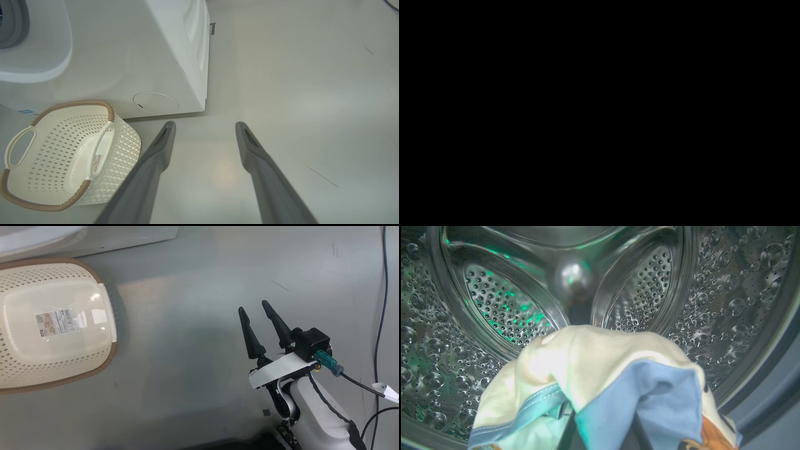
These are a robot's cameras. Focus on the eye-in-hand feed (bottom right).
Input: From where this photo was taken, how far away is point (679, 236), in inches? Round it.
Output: 10
